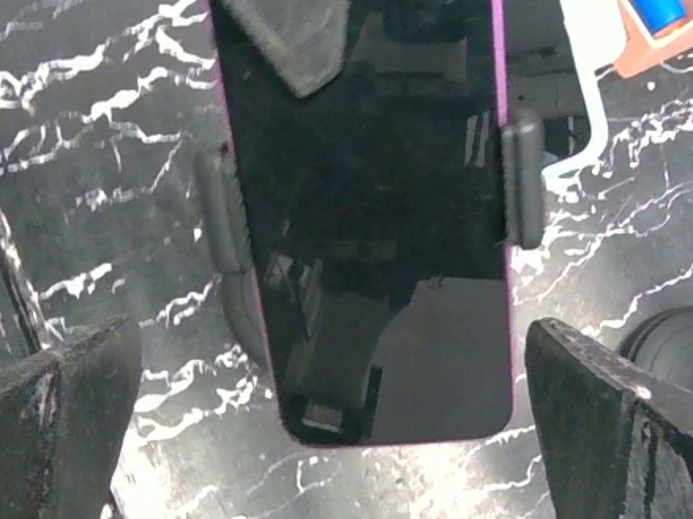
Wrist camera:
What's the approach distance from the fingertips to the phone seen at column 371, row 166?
About 4.7 centimeters, forward only.
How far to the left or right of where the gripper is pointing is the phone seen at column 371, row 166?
1.0 centimeters right, approximately.
